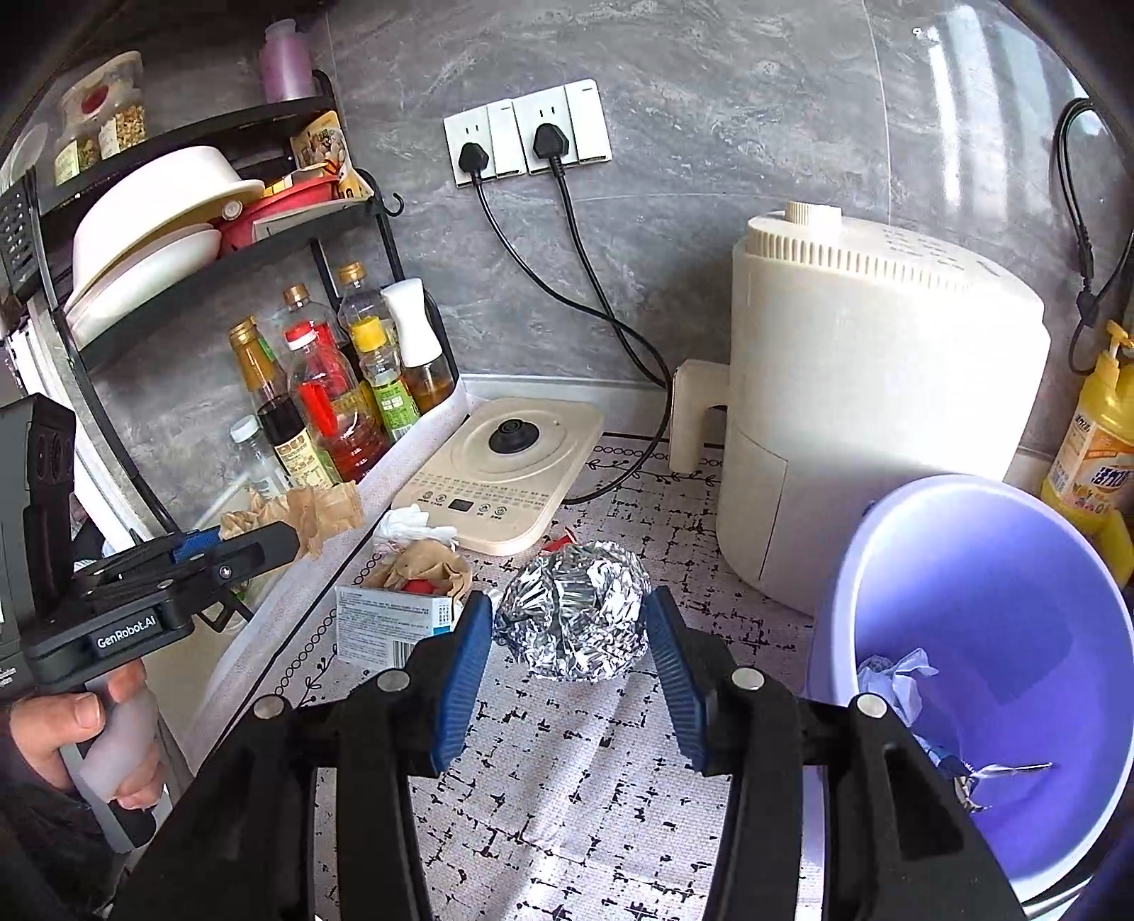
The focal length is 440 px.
Determine whether the foil ball is narrower than 2.5 cm. (Y/N)
N

What depth would a depth sensor at the camera report for the foil ball in centimeters? Round it. Tell me briefly.
11 cm.

